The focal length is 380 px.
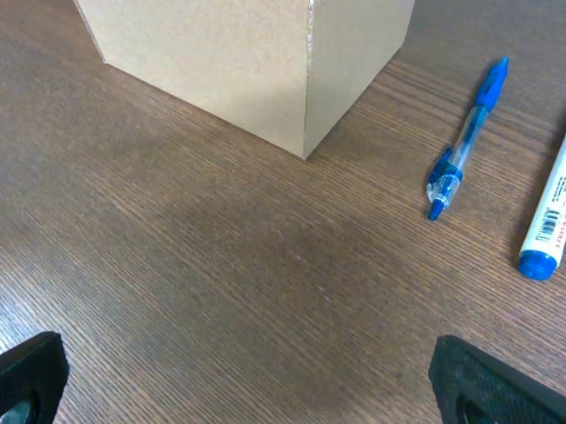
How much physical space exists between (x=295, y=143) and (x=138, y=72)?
0.140 m

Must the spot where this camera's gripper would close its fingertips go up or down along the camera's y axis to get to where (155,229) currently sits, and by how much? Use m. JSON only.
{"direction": "up", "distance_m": 0.024}

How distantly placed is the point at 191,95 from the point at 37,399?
21.9 centimetres

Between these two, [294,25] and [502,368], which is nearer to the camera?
[502,368]

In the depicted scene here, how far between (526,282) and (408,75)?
6.16 inches

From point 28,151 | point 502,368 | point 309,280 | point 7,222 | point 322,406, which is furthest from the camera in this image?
point 28,151

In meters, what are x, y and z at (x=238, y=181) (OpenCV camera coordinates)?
(-0.028, -0.018, 0.234)

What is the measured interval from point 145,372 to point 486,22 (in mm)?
339

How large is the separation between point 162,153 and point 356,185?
0.127m

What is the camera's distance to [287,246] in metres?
0.210

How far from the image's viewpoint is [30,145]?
0.256 metres

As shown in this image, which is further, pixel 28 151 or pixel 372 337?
pixel 28 151

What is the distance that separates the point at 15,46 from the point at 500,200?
0.398 m

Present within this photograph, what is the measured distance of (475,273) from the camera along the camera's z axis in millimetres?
200

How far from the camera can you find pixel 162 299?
0.643 feet

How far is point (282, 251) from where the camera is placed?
20.9 cm

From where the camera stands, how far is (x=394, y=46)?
0.921 feet

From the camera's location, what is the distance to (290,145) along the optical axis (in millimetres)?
238

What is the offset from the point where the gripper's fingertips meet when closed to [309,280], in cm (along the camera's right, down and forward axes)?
(2.2, 0.1, 10.5)

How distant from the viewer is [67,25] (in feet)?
1.091

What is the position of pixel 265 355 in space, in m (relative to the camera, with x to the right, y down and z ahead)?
(-0.008, 0.068, 0.181)

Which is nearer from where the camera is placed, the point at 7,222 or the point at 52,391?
the point at 52,391

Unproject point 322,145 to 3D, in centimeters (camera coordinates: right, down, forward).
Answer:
(2.5, -4.2, 24.7)

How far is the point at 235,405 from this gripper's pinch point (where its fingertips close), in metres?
0.093

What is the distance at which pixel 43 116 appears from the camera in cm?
27.2

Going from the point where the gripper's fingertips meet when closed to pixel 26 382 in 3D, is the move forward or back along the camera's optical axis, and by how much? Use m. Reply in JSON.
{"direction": "back", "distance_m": 0.020}

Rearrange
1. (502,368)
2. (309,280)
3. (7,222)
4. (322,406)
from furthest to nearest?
1. (7,222)
2. (309,280)
3. (322,406)
4. (502,368)
